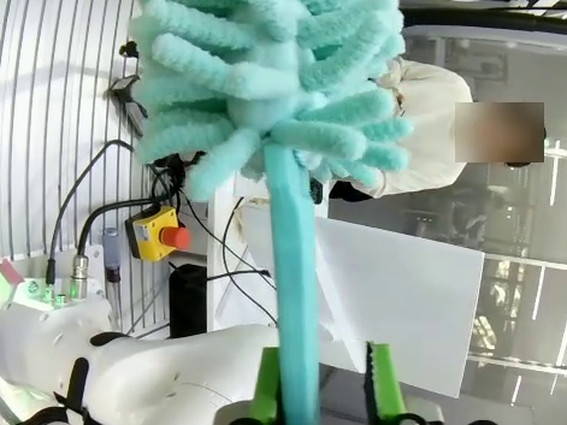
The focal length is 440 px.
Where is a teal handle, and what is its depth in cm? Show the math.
Location: (293, 223)
Edge pixels: (279, 337), (317, 334)
Size in pixels = √((317 − 279)² + (337 − 334)²) = 38 px
True size ≈ 1.0 cm
Distance from the camera = focal length × true size / size in pixels = 440 × 1.0 / 38 = 11.6 cm
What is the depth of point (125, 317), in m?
0.74
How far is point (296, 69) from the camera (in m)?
0.10
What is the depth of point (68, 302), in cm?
52.7
